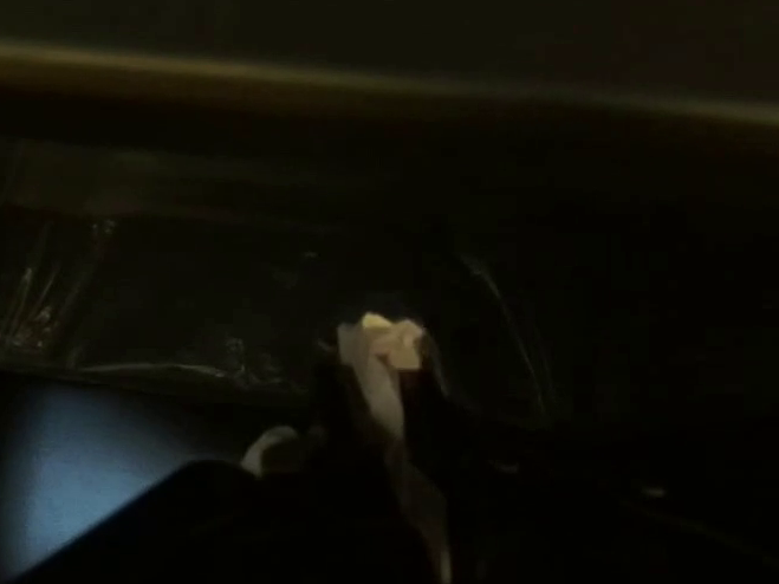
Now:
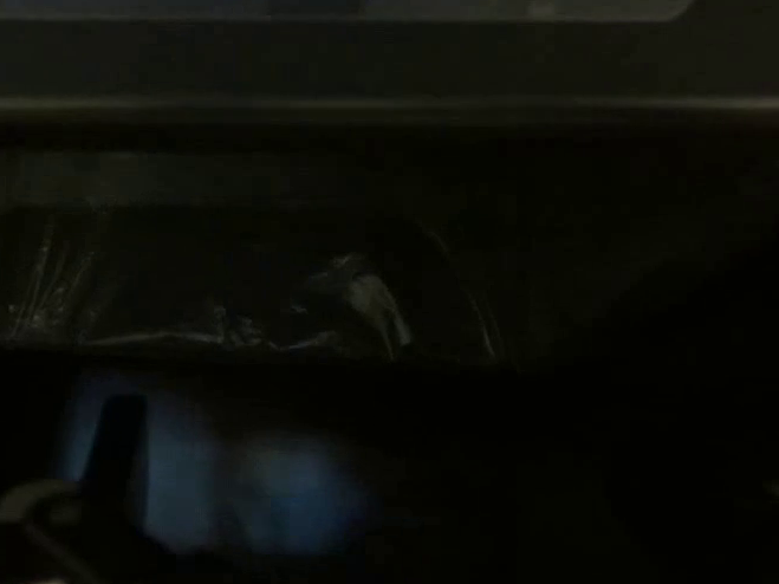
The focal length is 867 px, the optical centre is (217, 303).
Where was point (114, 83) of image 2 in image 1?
[544, 68]
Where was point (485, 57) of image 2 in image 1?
out of view
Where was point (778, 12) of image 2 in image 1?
out of view
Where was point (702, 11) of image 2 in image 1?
out of view
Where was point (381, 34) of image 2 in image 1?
out of view
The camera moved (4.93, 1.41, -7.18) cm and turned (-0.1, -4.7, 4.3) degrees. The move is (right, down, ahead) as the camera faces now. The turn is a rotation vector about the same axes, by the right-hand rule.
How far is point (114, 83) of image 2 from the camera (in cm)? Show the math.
Same point in image 1: (544, 68)
Lens distortion: small
Corrected for the turn = (544, 68) rotated by (0.1, 4.7, -4.3) degrees = (609, 31)
Disparity in x = 609 - 114 = 495 px
Pixels from centre = 609 - 217 = 392 px
Depth = (focal length * move right - pixels from centre * move ahead) / disparity = (867 * 4.93 - 392 * (-7.18)) / 495 = (4274.31 - (-2814.56)) / 495 = 7088.87 / 495 = 14.3 cm
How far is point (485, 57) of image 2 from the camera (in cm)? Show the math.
Same point in image 1: out of view, so can't triangulate
Depth ≈ 13.4 cm
